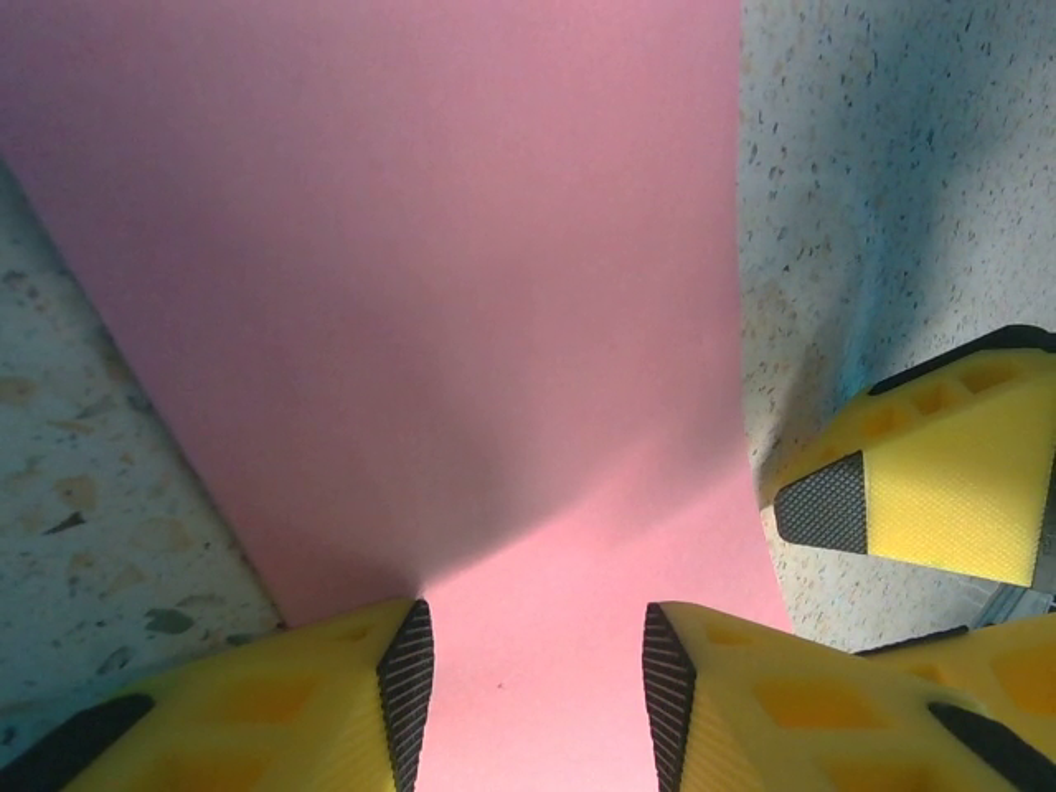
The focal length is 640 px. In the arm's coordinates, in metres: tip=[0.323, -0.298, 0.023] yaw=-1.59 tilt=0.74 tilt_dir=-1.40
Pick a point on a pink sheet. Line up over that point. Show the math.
Pink sheet: pixel (405, 251)
Spot straight below the gripper: (486, 592)
Error right in the image ~ -0.011 m
Error up in the image ~ 0.055 m
Image right, in the arm's axes = (cos(yaw), sin(yaw)) = (cos(-1.59), sin(-1.59)) = (-0.019, -1.000)
Image up, in the arm's axes = (-sin(yaw), cos(yaw)) = (1.000, -0.019)
Move = error right * image right + error up * image up = -0.011 * (-0.019, -1.000) + 0.055 * (1.000, -0.019) = (0.055, 0.010) m
Goal = tip + move = (0.323, -0.298) + (0.055, 0.010) = (0.378, -0.288) m
Distance to move = sqrt(0.055**2 + 0.010**2) = 0.056 m
Lined up already (within 0.02 m)? 0.056 >= 0.02, so no
